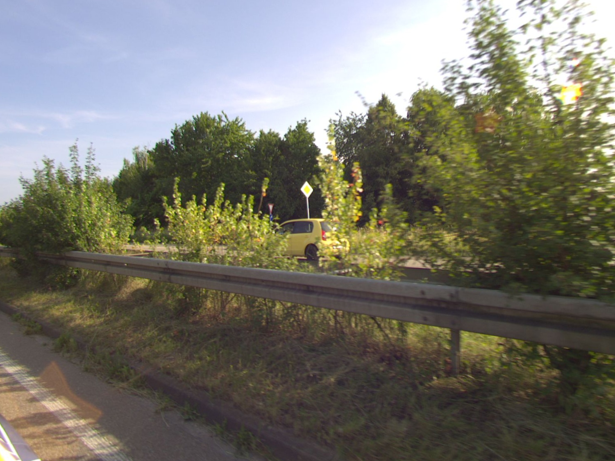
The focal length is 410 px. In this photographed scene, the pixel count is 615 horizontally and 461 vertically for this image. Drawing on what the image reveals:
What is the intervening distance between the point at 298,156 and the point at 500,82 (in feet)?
122

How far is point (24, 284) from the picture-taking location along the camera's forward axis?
9.81m

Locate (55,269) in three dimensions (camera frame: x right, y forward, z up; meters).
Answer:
(-5.05, 8.41, -0.75)

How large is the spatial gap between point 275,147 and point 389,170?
10730 mm

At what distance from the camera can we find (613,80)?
2191 mm

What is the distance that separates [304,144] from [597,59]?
37.2 metres

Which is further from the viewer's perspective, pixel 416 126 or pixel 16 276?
pixel 16 276

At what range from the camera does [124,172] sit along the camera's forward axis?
51.6m

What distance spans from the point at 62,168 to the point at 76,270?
2.23 meters

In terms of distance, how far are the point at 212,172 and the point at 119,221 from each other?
115 feet

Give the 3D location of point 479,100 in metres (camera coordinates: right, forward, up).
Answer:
(1.11, 2.58, 0.82)

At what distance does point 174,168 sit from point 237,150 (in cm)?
752

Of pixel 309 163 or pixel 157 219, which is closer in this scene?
pixel 157 219

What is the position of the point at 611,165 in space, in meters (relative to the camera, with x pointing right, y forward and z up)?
(1.73, 2.26, 0.36)

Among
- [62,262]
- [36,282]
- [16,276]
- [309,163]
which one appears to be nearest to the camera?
[62,262]

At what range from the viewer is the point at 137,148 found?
179 feet

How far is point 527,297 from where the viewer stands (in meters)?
2.46

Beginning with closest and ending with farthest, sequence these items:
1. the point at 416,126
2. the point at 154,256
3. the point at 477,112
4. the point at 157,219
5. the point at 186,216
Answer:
the point at 477,112, the point at 416,126, the point at 157,219, the point at 186,216, the point at 154,256

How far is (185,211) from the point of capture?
218 inches

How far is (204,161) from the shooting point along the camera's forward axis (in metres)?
40.4

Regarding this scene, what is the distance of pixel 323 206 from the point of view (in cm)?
3957

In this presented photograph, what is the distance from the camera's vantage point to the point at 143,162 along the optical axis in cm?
5410

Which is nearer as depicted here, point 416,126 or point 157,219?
point 416,126
